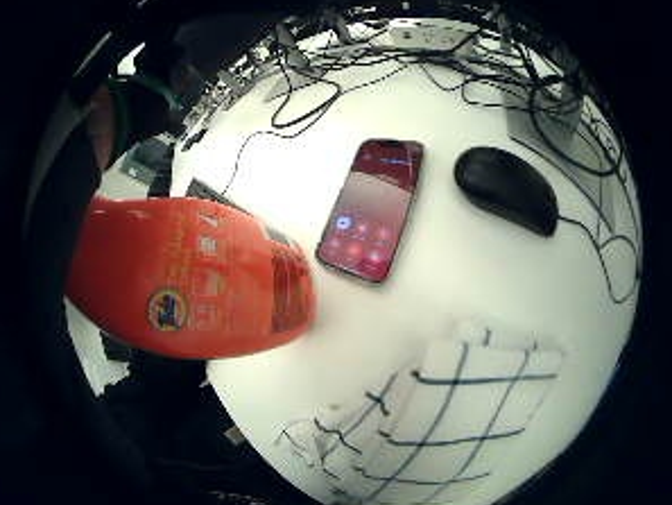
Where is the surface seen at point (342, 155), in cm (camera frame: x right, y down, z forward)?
(0.8, -10.7, 17.2)

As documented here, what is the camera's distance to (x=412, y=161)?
0.135m

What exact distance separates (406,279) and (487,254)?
0.074m

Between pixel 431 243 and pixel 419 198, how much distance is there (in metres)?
0.042

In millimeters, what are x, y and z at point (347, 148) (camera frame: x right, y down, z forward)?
(13, -117, 172)

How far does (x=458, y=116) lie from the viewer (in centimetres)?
13.4

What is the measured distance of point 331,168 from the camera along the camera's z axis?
0.568ft

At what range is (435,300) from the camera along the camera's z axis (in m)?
0.123

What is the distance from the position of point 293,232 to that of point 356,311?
0.101 meters

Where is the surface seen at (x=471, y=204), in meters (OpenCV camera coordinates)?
(0.120, -0.041, 0.122)

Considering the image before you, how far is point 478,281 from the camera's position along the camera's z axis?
112 mm

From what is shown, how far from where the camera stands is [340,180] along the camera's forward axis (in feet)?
0.546

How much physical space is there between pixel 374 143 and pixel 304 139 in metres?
0.103

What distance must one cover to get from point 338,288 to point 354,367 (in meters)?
0.075

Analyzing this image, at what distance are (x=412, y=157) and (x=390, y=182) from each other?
3.5 centimetres

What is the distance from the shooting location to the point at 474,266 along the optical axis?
0.378 feet

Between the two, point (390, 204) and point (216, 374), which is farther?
point (216, 374)

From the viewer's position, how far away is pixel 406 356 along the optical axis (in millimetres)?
121

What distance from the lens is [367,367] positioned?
0.430ft

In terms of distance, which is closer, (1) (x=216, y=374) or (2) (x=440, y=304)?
(2) (x=440, y=304)
